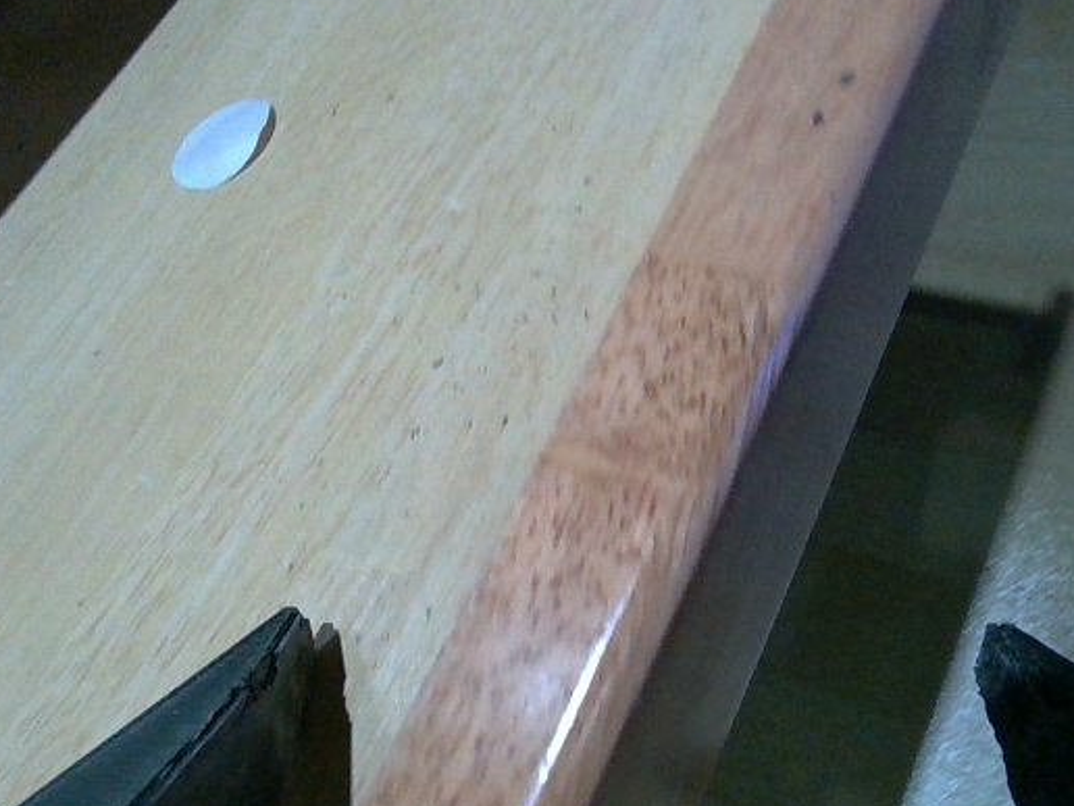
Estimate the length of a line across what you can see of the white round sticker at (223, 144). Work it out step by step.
Actual size: about 2.4 cm
Opposite edges: (175, 183), (271, 107)
Size in the image = sqrt((271 - 175)^2 + (183 - 107)^2) = 122 px
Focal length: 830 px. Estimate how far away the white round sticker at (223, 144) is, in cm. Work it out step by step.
Depth = focal length * actual size / size in the image = 830 * 2.4 / 122 = 16.3 cm
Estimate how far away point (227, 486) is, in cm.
12.0
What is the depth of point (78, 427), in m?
0.14
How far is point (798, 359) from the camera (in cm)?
8.8
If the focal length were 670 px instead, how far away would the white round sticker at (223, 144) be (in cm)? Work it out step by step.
Depth = focal length * actual size / size in the image = 670 * 2.4 / 122 = 13.2 cm
